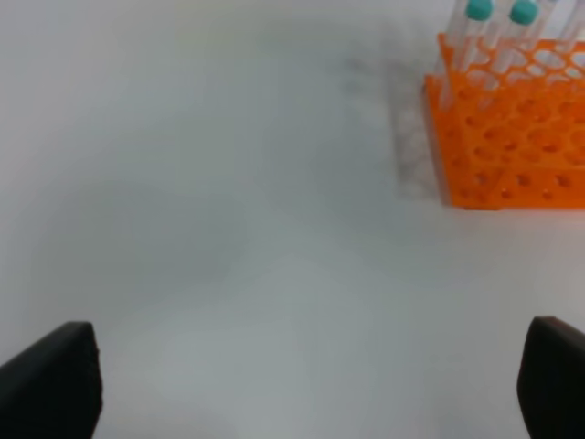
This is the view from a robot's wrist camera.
(1) Given the surface at (452, 403) and the surface at (398, 105), return the one closer to the camera.
Solution: surface at (452, 403)
(2) Given the surface at (353, 175) and the surface at (372, 26), return the one closer to the camera.
Solution: surface at (353, 175)
(3) Given the surface at (231, 95) and the surface at (46, 283), return the one closer to the camera.
Solution: surface at (46, 283)
(4) Estimate how far from the lens the surface at (205, 134) is. Use centimeters.
Solution: 51.4
(5) How far does the surface at (205, 134) sit from the surface at (353, 175)? Use centimeters.
Solution: 14.2
(6) From the surface at (452, 403), how far is the surface at (398, 105)? Use centimeters.
Solution: 30.2
